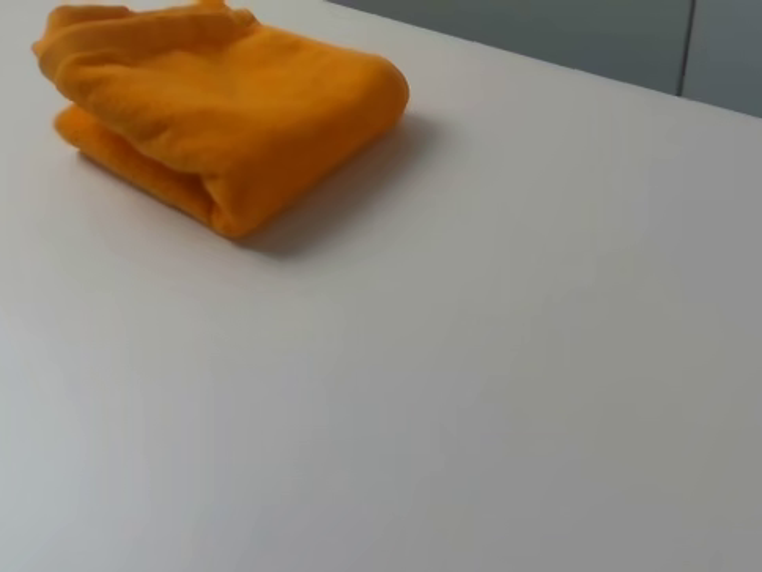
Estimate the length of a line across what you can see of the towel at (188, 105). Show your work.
True span ≈ 18.9 cm
Endpoints: (33, 50), (345, 162)
Span in pixels = √((345 − 33)² + (162 − 50)²) = 331 px
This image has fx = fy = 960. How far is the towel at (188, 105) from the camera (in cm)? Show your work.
Depth = focal length × true span / span in pixels = 960 × 18.9 / 331 = 54.8 cm
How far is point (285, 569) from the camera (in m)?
0.409
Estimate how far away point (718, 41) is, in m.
0.698
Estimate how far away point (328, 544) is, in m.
0.417
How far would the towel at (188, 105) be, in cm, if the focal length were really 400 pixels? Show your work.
Depth = focal length × true span / span in pixels = 400 × 18.9 / 331 = 22.8 cm
